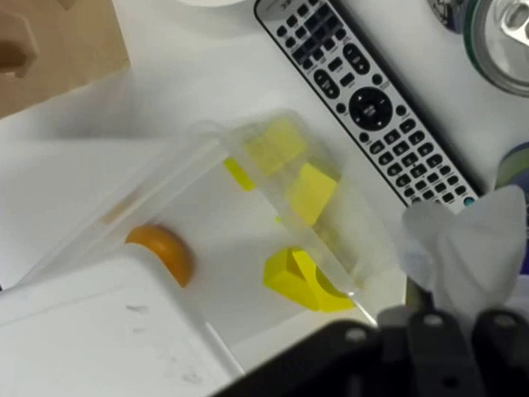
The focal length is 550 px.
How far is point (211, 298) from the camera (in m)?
0.528
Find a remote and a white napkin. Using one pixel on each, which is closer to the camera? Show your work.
Remote: at (304, 20), depth ≈ 34.7 cm
White napkin: at (465, 247), depth ≈ 15.7 cm
Comparison: 15.7 < 34.7
Closer to the camera: white napkin
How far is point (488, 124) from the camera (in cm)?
35.9
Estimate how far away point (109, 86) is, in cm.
45.1
